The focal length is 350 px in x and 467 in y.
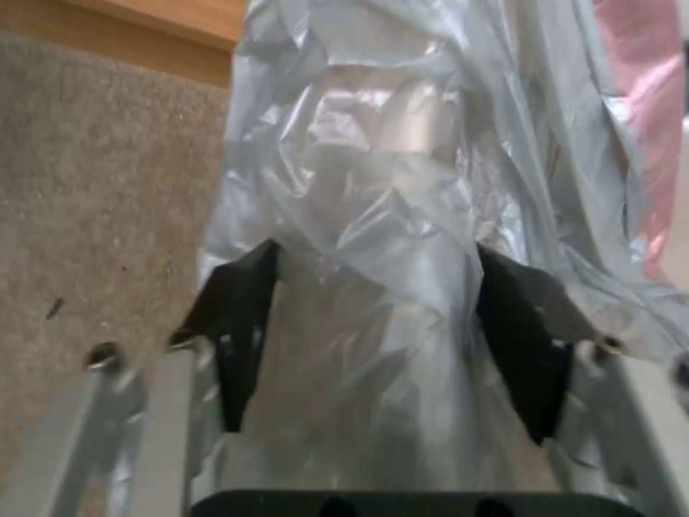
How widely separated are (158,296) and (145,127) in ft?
0.446

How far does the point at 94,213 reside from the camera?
0.319 metres

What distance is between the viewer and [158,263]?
1.070 ft

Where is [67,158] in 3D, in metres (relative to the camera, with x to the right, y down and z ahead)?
(-0.258, -0.068, 0.323)

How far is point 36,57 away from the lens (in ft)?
1.104

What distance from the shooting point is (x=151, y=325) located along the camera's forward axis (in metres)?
0.311

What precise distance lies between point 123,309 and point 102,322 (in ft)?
0.057

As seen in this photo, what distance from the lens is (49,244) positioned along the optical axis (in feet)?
0.984

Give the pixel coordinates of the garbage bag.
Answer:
[402, 179]

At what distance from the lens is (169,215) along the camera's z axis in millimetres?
341

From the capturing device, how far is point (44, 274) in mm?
293

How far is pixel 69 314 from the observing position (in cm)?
29.2

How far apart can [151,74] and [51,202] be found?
0.454ft

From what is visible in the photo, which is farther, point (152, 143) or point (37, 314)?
point (152, 143)

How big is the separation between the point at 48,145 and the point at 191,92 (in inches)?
5.34

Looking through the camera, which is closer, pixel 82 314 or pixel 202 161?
pixel 82 314

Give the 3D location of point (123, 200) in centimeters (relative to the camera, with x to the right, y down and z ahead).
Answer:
(-21.0, -3.9, 33.0)

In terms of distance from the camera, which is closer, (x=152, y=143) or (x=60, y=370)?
(x=60, y=370)
